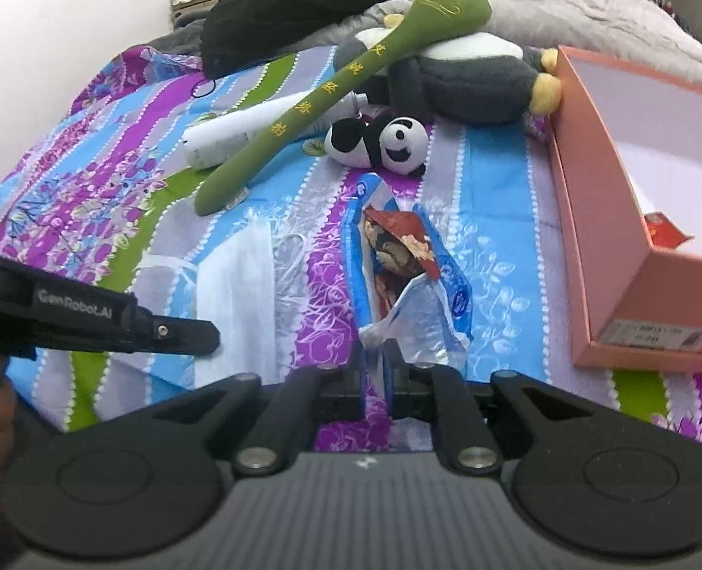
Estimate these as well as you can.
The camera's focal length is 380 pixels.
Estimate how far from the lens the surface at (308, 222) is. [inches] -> 13.6 inches
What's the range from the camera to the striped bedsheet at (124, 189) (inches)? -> 17.0 inches
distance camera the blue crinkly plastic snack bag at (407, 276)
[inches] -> 6.1 inches
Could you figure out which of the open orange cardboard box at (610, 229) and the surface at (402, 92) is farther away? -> the surface at (402, 92)
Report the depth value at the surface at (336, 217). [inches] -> 13.8 inches
